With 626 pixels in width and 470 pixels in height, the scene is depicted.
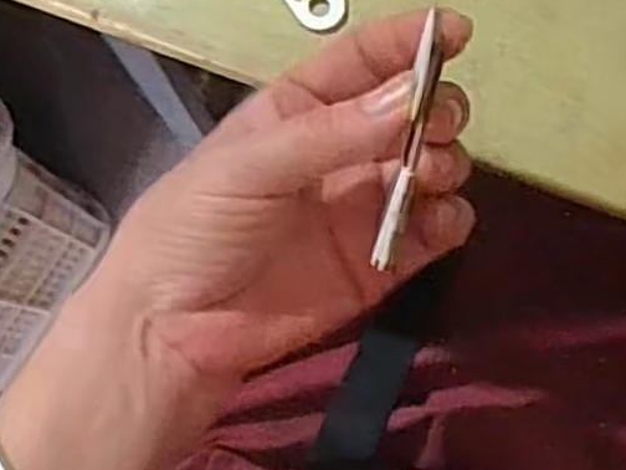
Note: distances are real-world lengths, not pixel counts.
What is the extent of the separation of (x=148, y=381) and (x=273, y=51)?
0.493ft

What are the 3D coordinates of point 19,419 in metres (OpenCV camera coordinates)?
(-0.097, 0.061, 0.309)

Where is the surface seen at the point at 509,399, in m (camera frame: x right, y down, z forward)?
(0.113, 0.094, 0.507)

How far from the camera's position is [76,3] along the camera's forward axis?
0.387m

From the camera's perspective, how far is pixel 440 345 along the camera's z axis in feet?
1.730

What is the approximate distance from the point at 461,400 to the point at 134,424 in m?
0.251

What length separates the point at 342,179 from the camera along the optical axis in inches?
12.84

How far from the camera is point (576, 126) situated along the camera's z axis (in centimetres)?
36.8

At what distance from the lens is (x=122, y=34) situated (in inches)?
15.20

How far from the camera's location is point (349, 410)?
19.00 inches

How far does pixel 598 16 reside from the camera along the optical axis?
1.238ft

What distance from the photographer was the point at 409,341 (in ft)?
1.706

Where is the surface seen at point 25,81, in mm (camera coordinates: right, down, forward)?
(-324, -174, 1048)

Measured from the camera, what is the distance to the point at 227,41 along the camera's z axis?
38.1cm

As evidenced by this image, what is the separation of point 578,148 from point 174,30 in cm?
17.6
